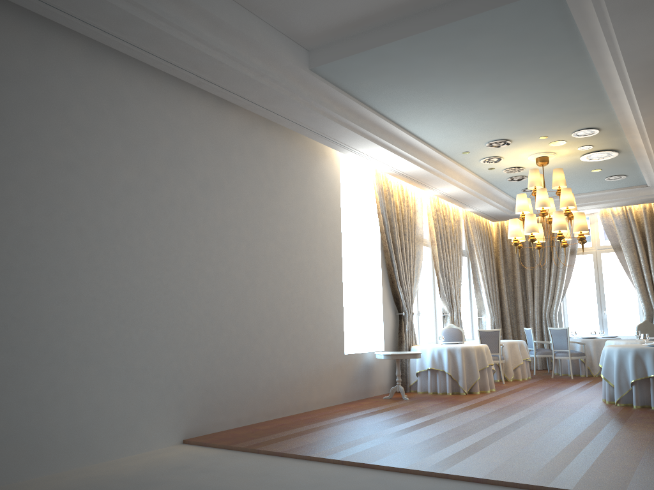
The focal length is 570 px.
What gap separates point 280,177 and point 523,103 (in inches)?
143

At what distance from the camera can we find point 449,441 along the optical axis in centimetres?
587

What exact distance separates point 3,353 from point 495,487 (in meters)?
4.15

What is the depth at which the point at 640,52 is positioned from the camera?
6098 mm

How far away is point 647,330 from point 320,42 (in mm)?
9921

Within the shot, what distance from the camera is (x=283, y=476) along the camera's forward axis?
479 cm

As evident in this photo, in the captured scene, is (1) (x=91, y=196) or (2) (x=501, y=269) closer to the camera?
(1) (x=91, y=196)

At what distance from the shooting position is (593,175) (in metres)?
12.1

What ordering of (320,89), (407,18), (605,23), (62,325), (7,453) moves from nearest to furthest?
(7,453), (62,325), (605,23), (407,18), (320,89)

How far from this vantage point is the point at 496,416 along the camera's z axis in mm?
7394

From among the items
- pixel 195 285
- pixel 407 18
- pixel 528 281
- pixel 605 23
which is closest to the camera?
pixel 605 23

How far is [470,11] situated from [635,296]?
17416 millimetres

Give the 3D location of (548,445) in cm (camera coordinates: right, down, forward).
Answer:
(219, 198, 558)

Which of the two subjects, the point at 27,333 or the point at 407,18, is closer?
the point at 27,333

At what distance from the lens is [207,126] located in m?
7.09

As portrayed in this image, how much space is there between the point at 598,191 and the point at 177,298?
11068mm

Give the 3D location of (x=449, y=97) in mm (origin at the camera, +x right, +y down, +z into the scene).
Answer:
(1696, -2041, 7853)

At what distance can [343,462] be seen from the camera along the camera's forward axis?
5.13 m

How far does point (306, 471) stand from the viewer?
4944 millimetres

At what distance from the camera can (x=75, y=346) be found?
5321 millimetres

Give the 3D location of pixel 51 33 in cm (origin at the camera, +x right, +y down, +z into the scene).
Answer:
(-265, -203, 544)

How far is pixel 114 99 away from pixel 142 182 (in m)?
0.91

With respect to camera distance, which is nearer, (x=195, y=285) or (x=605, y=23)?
(x=605, y=23)
